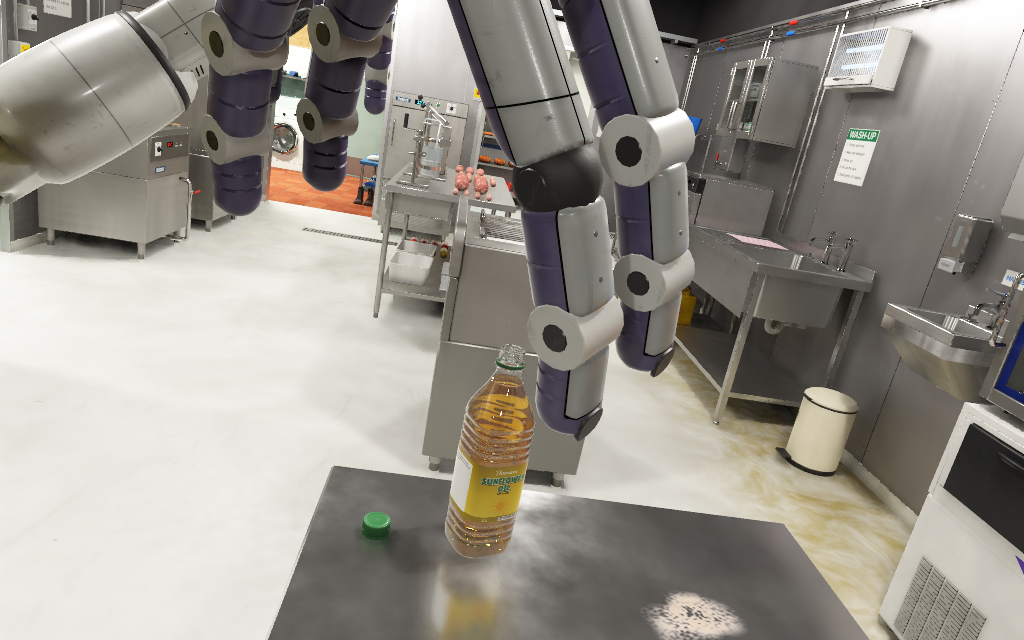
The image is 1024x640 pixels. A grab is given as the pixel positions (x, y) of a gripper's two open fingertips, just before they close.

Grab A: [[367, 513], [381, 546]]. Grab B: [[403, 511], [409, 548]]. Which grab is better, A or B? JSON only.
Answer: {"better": "A", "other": "misses"}

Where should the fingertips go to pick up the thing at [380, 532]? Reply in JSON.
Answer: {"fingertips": [[352, 527], [397, 531]]}

